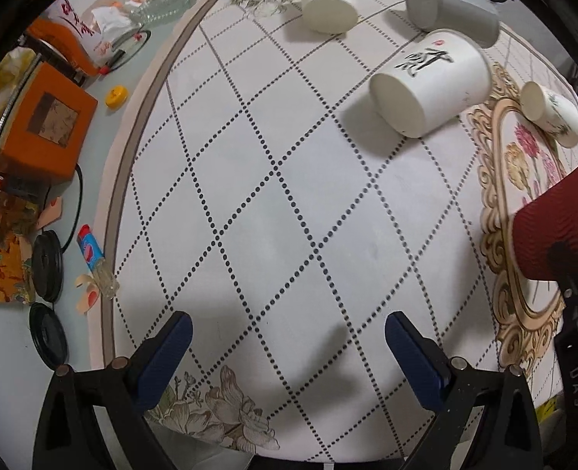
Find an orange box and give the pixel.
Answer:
(42, 125)

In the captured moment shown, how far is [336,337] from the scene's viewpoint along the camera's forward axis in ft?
0.467

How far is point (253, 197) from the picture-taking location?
0.158m

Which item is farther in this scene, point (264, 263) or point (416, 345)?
point (264, 263)

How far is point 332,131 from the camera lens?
15.9 cm

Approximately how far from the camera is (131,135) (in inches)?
6.98

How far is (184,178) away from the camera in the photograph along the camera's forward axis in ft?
0.540

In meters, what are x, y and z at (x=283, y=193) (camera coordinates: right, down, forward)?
(-0.004, -0.027, 0.156)

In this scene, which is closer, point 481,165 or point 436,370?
point 436,370

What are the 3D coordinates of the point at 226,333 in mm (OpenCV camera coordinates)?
(-43, 67, 149)

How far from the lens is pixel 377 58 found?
165 mm

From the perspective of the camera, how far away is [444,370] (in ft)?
0.195

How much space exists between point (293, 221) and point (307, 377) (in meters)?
0.107

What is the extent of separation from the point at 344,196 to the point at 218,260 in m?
0.095

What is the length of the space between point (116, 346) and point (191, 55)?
0.301 m

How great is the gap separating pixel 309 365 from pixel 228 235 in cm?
10.3

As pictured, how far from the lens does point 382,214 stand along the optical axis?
14.9 cm

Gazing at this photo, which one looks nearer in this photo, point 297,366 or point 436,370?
point 436,370

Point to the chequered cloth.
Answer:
[266,213]
